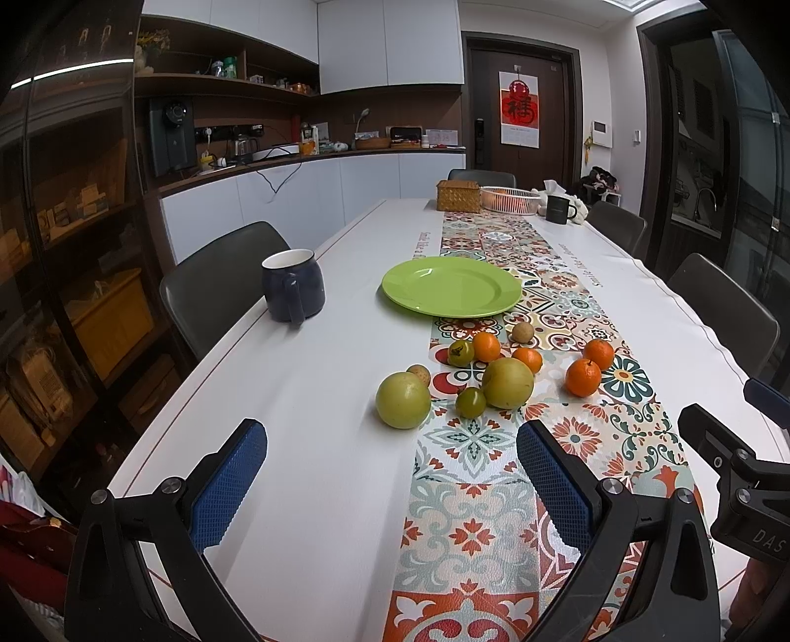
Input: To shift a digital zoom from framing the large yellow-green fruit located at (x=508, y=382) to framing the dark blue mug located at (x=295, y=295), which horizontal direction must the view pan in the image, right or left?
[1] right [2] left
Output: [2]
Input: Going left to right through the image, is the dark blue mug the first of the large yellow-green fruit located at (x=508, y=382) and the dark blue mug you would count?
[1] no [2] yes
Output: [2]
Input: After setting the jaws for the large yellow-green fruit located at (x=508, y=382) and then reaching for the dark blue mug, is the jaw gap too narrow or too wide?
[1] too wide [2] too narrow
Output: [2]
Input: Could a hand that only just wraps around the dark blue mug manage to wrap around the large yellow-green fruit located at (x=508, y=382)?
[1] no [2] yes
Output: [2]
Input: Suppose the dark blue mug and the large yellow-green fruit located at (x=508, y=382) traded spots. Would the dark blue mug then be nearer the camera than the large yellow-green fruit located at (x=508, y=382)?
[1] yes [2] no
Output: [1]
Input: If a depth cutoff kept only the closer of the large yellow-green fruit located at (x=508, y=382) and the dark blue mug, would the large yellow-green fruit located at (x=508, y=382) be cut out?
[1] yes [2] no
Output: [2]
